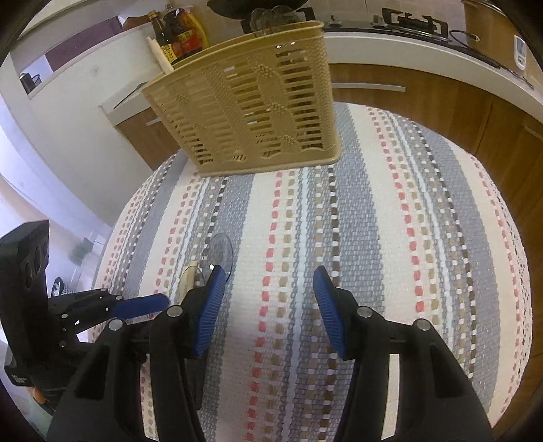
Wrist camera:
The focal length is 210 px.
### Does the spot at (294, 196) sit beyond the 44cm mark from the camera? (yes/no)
no

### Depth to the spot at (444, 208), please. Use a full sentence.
The spot at (444, 208) appears at a camera distance of 14.7cm.

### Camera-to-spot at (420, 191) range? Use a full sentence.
The depth of the spot at (420, 191) is 16.5cm.

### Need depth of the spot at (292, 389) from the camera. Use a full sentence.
From the viewpoint of this photo, the spot at (292, 389) is 11.5cm away.

